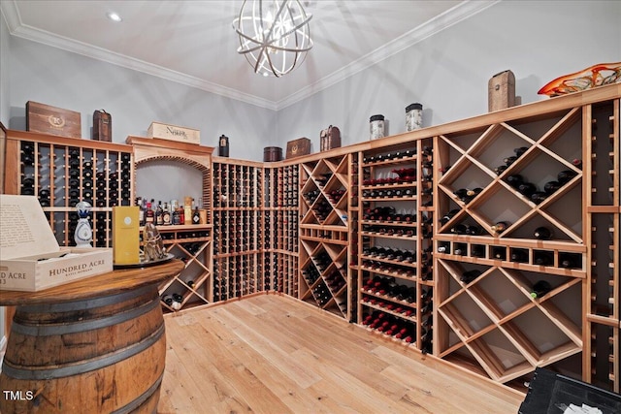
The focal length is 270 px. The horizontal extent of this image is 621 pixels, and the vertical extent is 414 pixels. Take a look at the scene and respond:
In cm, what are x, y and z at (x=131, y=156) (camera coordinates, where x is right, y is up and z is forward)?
(-202, 57, 300)

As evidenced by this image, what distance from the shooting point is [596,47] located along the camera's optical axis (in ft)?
5.85

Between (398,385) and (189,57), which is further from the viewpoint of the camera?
(189,57)

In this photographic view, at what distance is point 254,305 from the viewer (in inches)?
140

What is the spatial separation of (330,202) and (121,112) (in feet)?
8.89

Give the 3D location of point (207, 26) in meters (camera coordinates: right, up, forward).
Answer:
(-1.00, 1.75, 2.58)

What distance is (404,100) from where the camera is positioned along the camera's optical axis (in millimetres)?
2803

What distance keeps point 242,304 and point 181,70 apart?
10.5 feet

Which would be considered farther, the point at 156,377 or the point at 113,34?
the point at 113,34

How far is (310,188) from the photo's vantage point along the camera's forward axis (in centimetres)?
376

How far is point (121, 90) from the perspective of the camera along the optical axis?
124 inches

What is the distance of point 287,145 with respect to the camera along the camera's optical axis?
4.11 m

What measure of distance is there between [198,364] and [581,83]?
344 centimetres

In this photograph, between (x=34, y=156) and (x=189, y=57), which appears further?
(x=189, y=57)

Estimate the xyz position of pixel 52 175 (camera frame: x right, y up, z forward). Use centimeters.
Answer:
(-253, 31, 261)

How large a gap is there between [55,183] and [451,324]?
159 inches

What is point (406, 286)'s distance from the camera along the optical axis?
2.72 m

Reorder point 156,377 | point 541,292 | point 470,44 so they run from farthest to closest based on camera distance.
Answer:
point 470,44 > point 541,292 > point 156,377

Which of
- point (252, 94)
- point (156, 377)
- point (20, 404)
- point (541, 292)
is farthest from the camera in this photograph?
point (252, 94)

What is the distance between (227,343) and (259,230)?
1.85 m

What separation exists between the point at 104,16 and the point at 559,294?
4.44 meters

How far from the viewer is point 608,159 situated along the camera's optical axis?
1705mm

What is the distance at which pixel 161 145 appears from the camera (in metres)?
3.17
